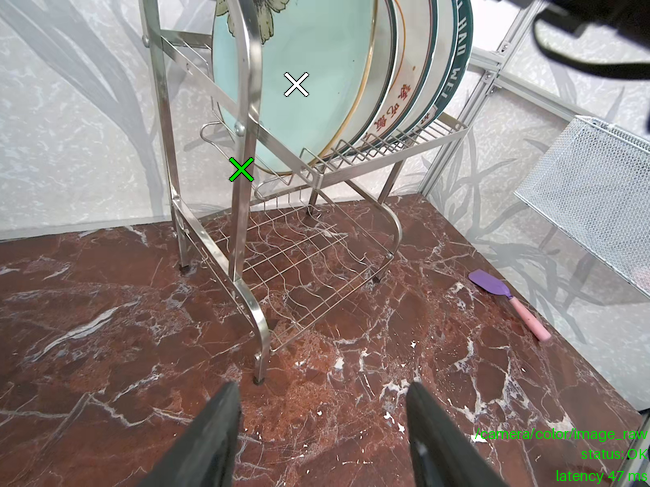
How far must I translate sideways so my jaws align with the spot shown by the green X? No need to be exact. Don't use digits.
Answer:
left seven centimetres
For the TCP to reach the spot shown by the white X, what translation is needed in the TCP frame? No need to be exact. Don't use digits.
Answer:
left two centimetres, up ten centimetres, forward twenty-three centimetres
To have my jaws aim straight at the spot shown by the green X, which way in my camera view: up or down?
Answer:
up
